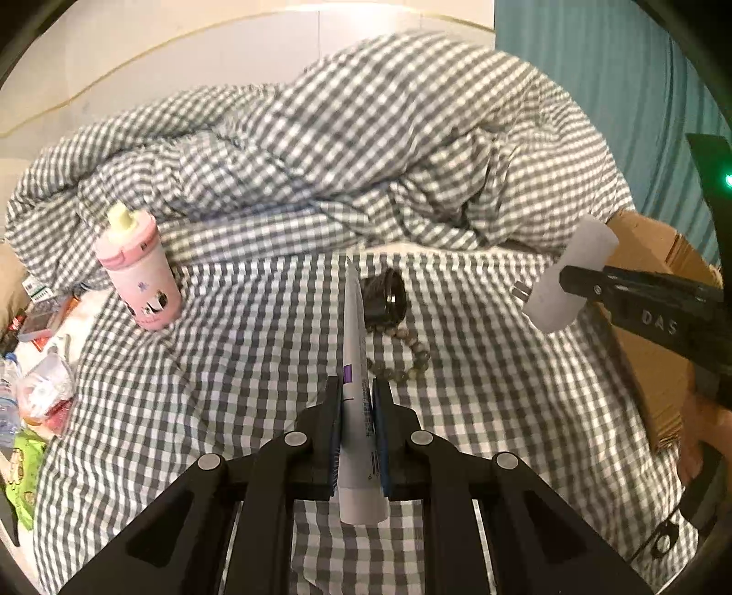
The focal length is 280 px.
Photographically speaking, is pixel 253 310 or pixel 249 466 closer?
pixel 249 466

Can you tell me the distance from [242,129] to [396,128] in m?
0.193

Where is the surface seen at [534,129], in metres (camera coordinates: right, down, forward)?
(0.282, -0.290, 0.307)

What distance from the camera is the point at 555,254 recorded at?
36.7 centimetres

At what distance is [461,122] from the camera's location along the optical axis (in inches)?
10.83

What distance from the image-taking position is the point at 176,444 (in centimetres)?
19.8

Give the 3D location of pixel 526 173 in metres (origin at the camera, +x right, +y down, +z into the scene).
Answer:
(0.233, -0.191, 0.298)

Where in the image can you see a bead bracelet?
(406, 357)

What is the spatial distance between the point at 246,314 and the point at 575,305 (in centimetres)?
32.8

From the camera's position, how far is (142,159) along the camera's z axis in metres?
0.280

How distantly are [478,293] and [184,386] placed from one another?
0.354 meters

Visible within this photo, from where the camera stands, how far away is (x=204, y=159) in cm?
27.9

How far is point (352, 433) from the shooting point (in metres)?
0.108

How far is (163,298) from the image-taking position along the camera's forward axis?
0.958ft

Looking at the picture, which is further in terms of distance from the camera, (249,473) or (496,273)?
(496,273)

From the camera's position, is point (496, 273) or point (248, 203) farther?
point (496, 273)

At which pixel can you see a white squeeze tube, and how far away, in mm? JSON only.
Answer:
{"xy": [356, 412], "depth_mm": 115}

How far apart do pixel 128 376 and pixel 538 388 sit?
449 millimetres

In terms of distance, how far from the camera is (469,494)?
0.051 meters
